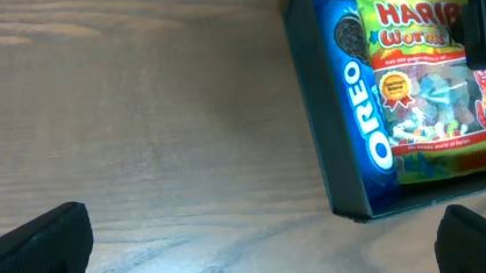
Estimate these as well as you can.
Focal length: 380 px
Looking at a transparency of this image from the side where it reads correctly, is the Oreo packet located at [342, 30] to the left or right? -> right
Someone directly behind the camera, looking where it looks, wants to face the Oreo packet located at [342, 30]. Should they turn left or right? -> right
